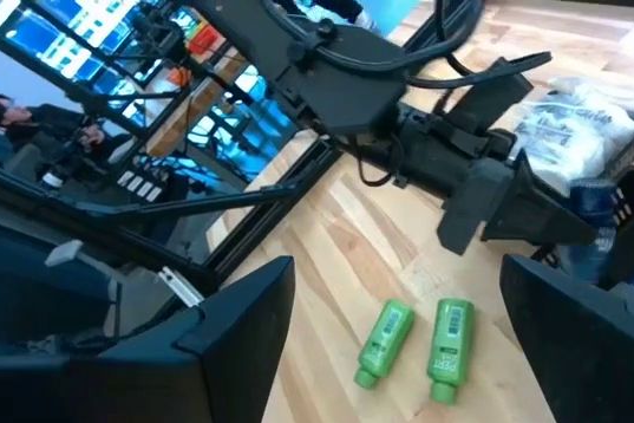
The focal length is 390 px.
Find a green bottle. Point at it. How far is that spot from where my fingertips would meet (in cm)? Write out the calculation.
Where the fingertips would meet: pixel (407, 276), depth ≈ 10.9 cm
Green bottle: pixel (393, 324), depth ≈ 42.0 cm
Ahead = object depth − fingertip depth = 42.0 − 10.9 = 31.1 cm
Right of the fingertips ≈ 1.5 cm
Down from the fingertips ≈ 10.5 cm
Distance = √(ahead² + right² + down²) = √(31.1² + 1.5² + 10.5²) = 32.9 cm
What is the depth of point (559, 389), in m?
0.08
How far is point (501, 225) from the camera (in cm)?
27.2
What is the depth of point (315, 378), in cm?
47.8
